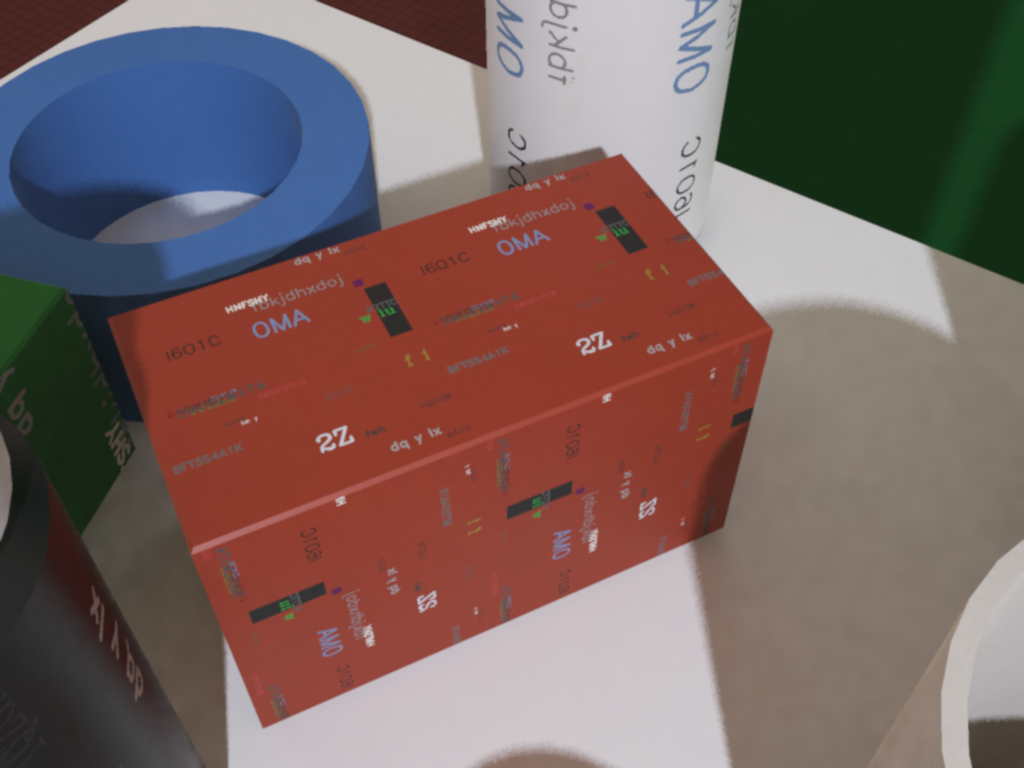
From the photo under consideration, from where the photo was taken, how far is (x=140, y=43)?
0.33m

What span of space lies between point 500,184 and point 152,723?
0.627 feet

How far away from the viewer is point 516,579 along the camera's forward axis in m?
0.25

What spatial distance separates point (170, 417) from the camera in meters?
0.21

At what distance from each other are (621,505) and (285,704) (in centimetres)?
8.4

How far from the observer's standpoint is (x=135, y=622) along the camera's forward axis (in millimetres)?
266

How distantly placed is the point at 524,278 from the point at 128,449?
0.12 metres

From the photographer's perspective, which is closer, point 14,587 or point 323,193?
point 14,587

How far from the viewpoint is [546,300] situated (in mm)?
230

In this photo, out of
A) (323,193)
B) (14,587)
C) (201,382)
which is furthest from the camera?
(323,193)

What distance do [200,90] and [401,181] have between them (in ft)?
0.22

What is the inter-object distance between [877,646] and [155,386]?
0.552 feet

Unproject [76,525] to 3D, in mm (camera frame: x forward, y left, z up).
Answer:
(277, 105, -34)

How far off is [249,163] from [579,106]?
0.386ft

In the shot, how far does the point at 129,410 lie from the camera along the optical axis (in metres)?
0.30

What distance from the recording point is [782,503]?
0.29 metres

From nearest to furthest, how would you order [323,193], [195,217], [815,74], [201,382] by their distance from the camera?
1. [201,382]
2. [323,193]
3. [195,217]
4. [815,74]

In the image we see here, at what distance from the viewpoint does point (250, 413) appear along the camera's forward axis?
21.2 centimetres

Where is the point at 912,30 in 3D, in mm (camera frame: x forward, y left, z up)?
(678, -237, 209)

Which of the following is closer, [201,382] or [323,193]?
[201,382]

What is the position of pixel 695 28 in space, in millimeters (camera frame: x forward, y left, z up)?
(274, -44, 85)

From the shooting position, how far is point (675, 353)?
0.22 m
